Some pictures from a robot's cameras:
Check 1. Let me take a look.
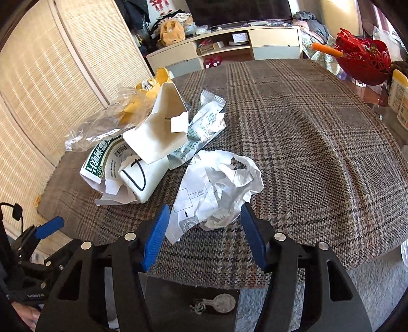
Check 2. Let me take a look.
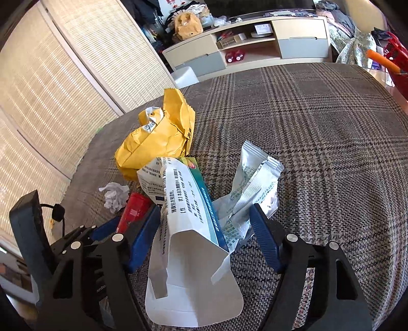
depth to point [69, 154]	59.5 cm
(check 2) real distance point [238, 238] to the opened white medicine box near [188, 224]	5.8 cm
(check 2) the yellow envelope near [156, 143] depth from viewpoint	16.2 cm
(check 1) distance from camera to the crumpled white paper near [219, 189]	13.4 cm
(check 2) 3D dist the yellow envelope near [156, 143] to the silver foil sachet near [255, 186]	11.0 cm
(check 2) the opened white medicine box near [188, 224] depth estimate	8.5 cm
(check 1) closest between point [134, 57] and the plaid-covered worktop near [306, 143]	the plaid-covered worktop near [306, 143]
